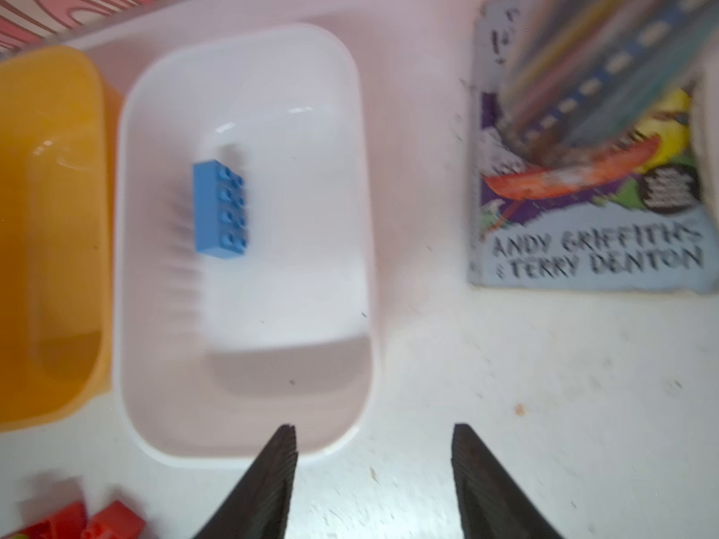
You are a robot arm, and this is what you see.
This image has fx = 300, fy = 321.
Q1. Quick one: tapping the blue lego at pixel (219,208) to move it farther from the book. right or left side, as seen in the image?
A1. right

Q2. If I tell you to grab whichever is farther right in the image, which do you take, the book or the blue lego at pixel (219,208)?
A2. the book

